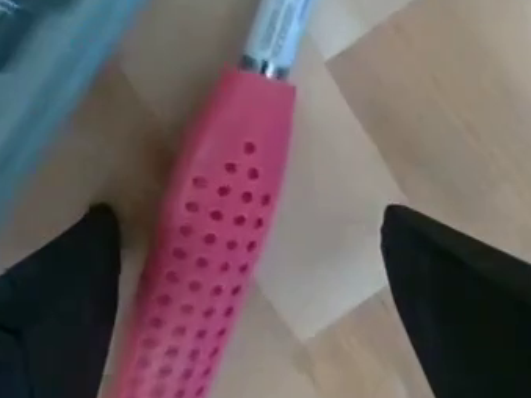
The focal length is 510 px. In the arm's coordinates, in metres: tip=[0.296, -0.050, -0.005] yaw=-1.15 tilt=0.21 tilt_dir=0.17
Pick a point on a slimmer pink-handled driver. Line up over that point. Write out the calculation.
Slimmer pink-handled driver: pixel (223, 193)
Where the gripper would land: (262, 243)
Error right in the picture ≈ -0.009 m
Error up in the picture ≈ 0.012 m
Picture right, in the arm's axes = (cos(yaw), sin(yaw)) = (cos(-1.15), sin(-1.15)) = (0.408, -0.913)
Picture up, in the arm's axes = (-sin(yaw), cos(yaw)) = (0.913, 0.408)
Move = error right × picture right + error up × picture up = -0.009 × (0.408, -0.913) + 0.012 × (0.913, 0.408) = (0.007, 0.013) m
Target = tip + move = (0.296, -0.050) + (0.007, 0.013) = (0.303, -0.037) m
Distance to move = √(0.007² + 0.013²) = 0.015 m
Lined up already (within 0.02 m)? 0.015 < 0.02, so yes
